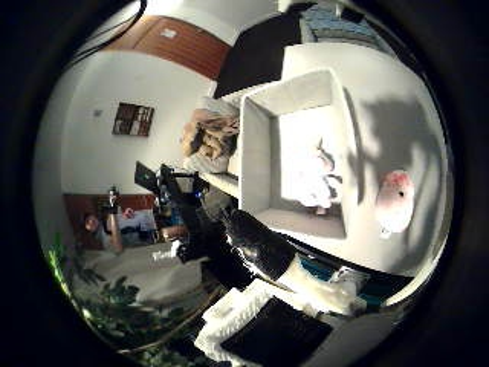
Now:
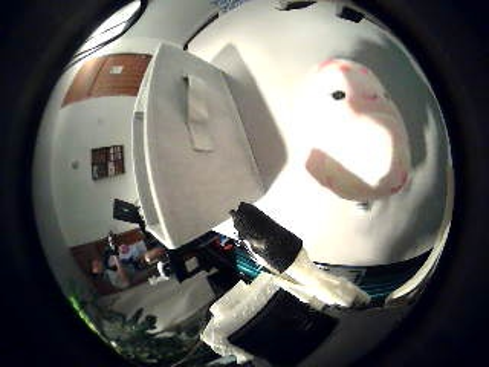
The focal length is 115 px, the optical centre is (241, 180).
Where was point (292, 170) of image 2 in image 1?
[362, 205]
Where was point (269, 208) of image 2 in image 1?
hidden
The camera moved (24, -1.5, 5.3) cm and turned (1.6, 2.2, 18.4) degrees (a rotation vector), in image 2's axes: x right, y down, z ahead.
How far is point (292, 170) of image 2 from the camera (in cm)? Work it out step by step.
Match in image 1: (362, 205)
Lens distortion: too large to triangulate
Depth by eye ≈ 16.7 cm
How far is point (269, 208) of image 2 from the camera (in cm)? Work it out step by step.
Match in image 1: hidden, so can't triangulate
Depth by eye ≈ 20.1 cm
